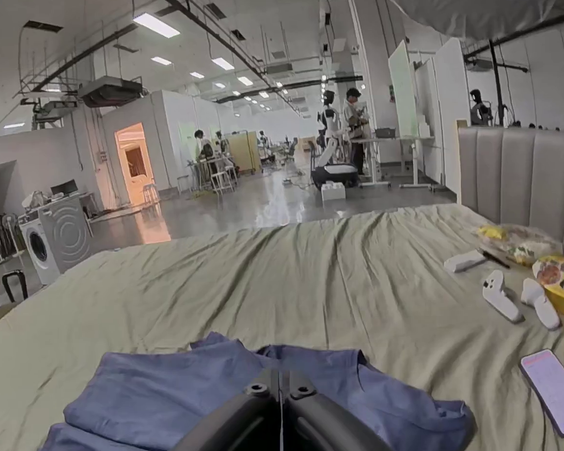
1. Between the spot at [366, 376] and the spot at [268, 11], which is at greater depth?
spot at [268, 11]
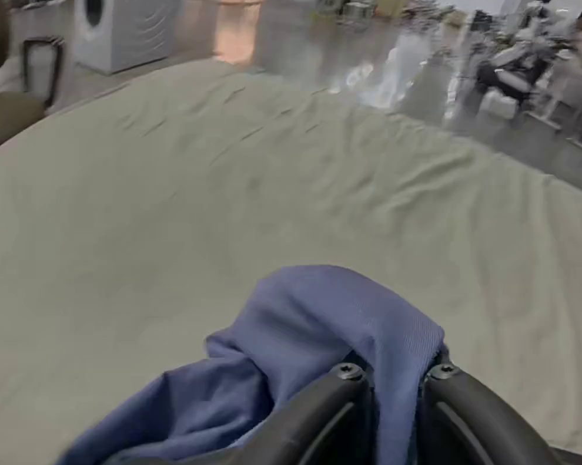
2. Between the spot at [143, 151] and the spot at [421, 159], which is at greater depth?
spot at [421, 159]
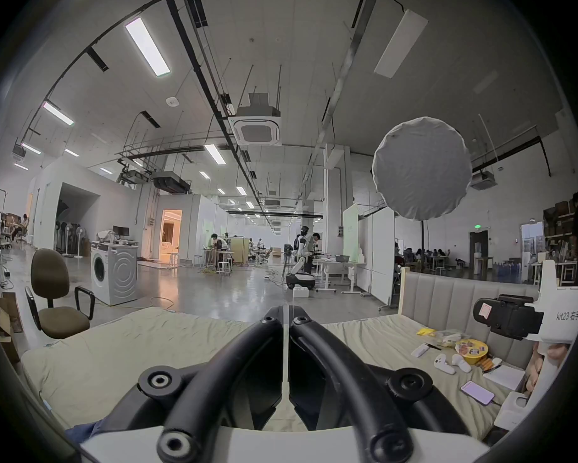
3. Between the spot at [297, 185] and the spot at [139, 200], which is at greater depth?
spot at [297, 185]
